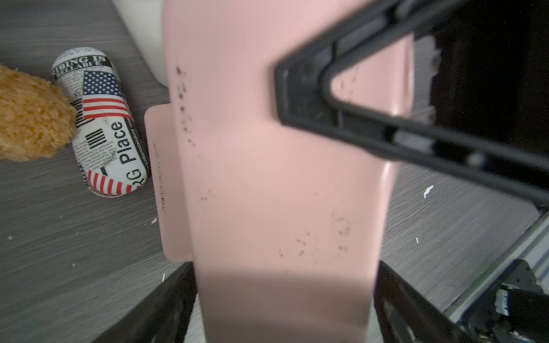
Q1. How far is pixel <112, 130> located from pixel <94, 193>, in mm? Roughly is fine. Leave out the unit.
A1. 69

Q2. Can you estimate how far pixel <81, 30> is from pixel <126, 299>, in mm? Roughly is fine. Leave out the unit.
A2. 311

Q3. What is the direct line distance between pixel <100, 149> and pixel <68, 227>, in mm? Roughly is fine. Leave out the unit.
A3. 81

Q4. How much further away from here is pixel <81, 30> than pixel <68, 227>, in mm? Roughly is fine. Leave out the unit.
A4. 55

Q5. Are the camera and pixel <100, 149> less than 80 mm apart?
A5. No

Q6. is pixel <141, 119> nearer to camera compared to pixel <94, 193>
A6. No

